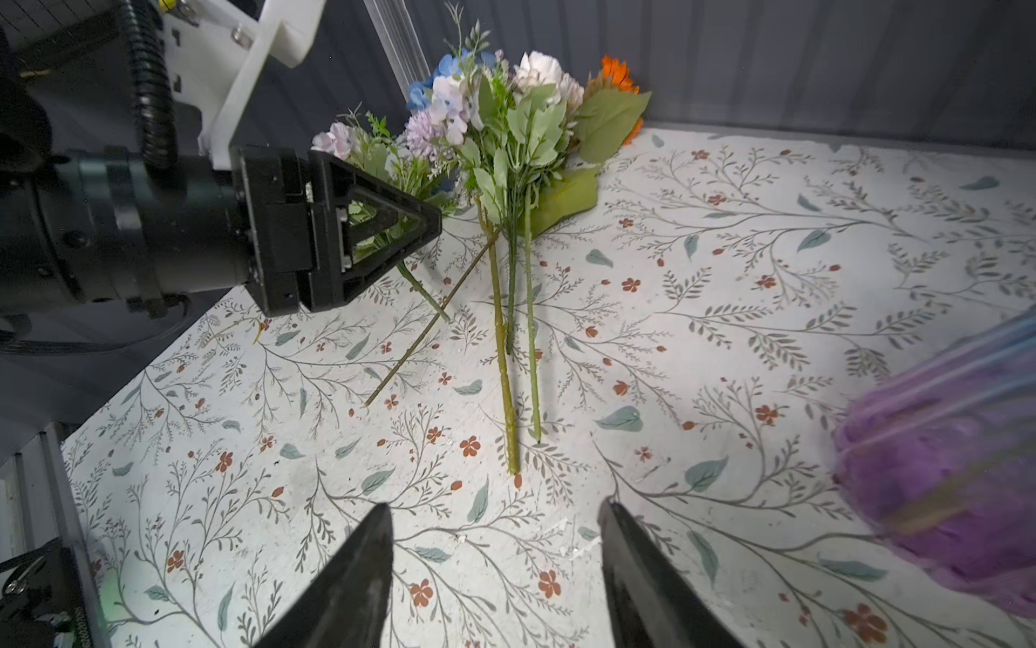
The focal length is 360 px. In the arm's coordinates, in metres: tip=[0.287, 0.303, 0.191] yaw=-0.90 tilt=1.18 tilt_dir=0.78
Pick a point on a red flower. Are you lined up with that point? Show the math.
Red flower: at (548, 579)
Going straight down, the gripper lands at: (569, 593)
Gap right in the picture ≈ -0.012 m
Gap up in the picture ≈ 0.007 m
Picture right, in the arm's axes = (cos(yaw), sin(yaw)) = (cos(-0.90), sin(-0.90)) = (0.622, -0.783)
Picture up, in the arm's axes = (-sin(yaw), cos(yaw)) = (0.783, 0.622)
Move = gap right · picture right + gap up · picture up = -0.012 · (0.622, -0.783) + 0.007 · (0.783, 0.622) = (-0.002, 0.014) m
Goal = tip + move = (0.287, 0.303) + (-0.002, 0.014) = (0.285, 0.317) m
Length of the move = √((-0.002)² + 0.014²) = 0.014 m
Lined up (within 0.02 m)? 0.014 < 0.02, so yes
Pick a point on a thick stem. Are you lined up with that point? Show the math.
Thick stem: at (537, 426)
Going straight down, the gripper lands at: (569, 593)
Gap right in the picture ≈ -0.009 m
Gap up in the picture ≈ 0.094 m
Picture right, in the arm's axes = (cos(yaw), sin(yaw)) = (cos(-0.90), sin(-0.90)) = (0.622, -0.783)
Picture up, in the arm's axes = (-sin(yaw), cos(yaw)) = (0.783, 0.622)
Move = gap right · picture right + gap up · picture up = -0.009 · (0.622, -0.783) + 0.094 · (0.783, 0.622) = (0.068, 0.066) m
Goal = tip + move = (0.287, 0.303) + (0.068, 0.066) = (0.355, 0.369) m
Length of the move = √(0.068² + 0.066²) = 0.095 m
Lined up (within 0.02 m)? 0.095 ≥ 0.02, so no
